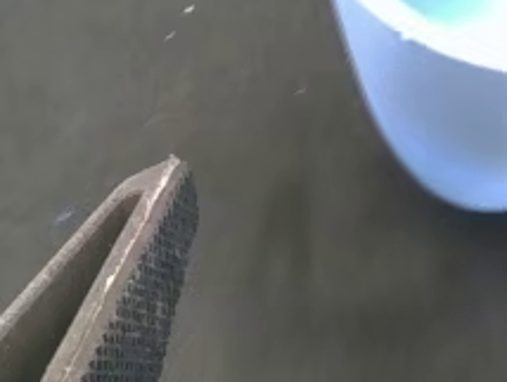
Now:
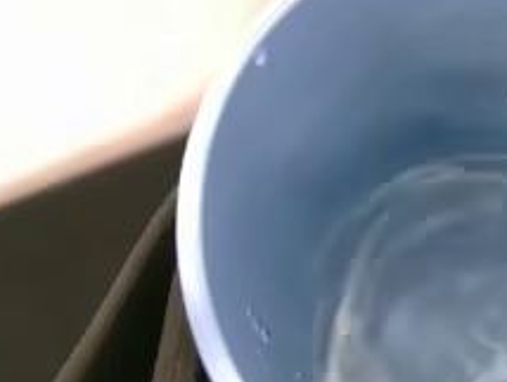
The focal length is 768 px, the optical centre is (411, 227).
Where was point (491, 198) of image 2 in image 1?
out of view
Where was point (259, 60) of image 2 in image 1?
moved
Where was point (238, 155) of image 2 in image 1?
moved
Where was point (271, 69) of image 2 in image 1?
moved
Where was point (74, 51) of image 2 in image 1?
out of view
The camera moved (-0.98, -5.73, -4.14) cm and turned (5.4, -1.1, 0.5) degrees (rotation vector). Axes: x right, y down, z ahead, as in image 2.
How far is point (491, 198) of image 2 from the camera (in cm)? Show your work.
Match in image 1: out of view, so can't triangulate
Depth by eye ≈ 13.1 cm
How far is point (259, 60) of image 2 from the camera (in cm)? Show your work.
Match in image 1: it moved, so can't triangulate
Depth by eye ≈ 8.8 cm
